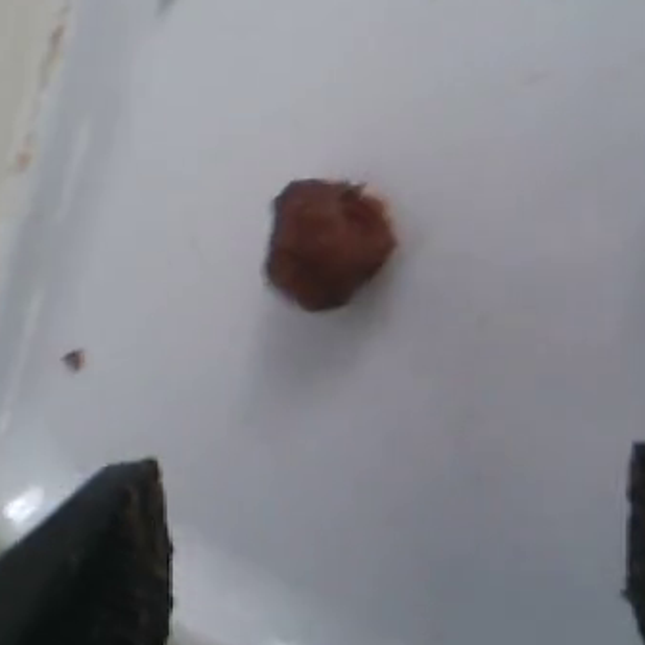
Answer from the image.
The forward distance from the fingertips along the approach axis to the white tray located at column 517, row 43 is 3.1 inches.
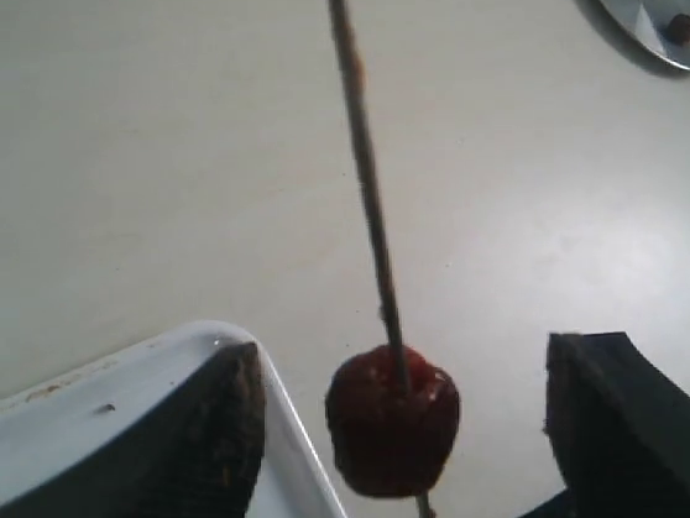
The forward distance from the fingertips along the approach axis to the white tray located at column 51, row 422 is 4.0 inches.
